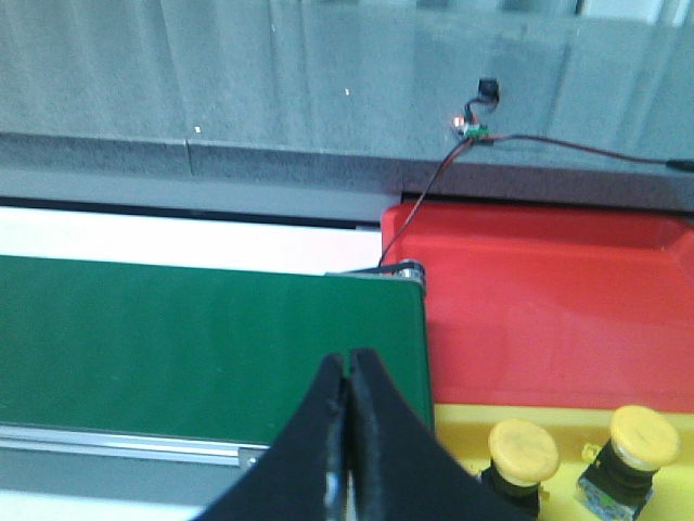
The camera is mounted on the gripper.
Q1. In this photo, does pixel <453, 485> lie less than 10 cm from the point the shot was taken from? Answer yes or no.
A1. yes

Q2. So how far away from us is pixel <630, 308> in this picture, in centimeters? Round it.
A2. 50 cm, roughly.

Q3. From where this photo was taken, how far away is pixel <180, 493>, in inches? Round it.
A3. It's about 14 in away.

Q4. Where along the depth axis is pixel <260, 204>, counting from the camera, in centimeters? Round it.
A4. Estimated at 59 cm.

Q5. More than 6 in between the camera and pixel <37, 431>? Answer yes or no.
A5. yes

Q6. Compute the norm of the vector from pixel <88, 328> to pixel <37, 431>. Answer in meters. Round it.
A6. It comes to 0.08 m.

